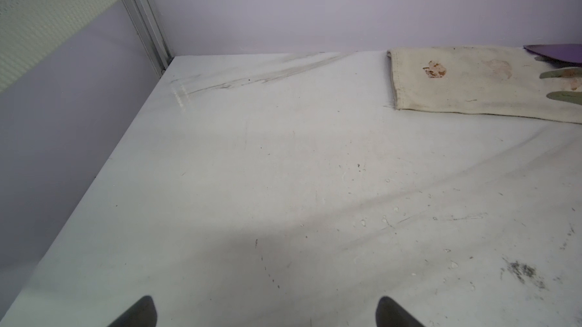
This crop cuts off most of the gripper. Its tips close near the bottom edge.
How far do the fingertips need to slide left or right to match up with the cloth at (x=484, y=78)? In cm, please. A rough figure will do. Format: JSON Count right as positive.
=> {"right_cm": 27}
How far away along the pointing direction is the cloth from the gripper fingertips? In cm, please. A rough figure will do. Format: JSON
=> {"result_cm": 23}
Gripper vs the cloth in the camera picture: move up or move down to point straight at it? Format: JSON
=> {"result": "up"}
